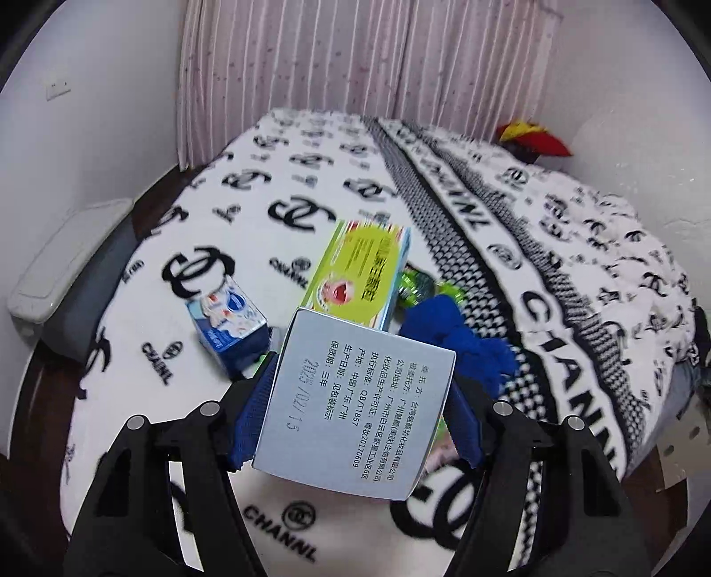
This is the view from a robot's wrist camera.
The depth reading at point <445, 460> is 0.201 meters.
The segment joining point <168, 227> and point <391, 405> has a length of 0.481 meters.
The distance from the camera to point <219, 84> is 1.461 meters.
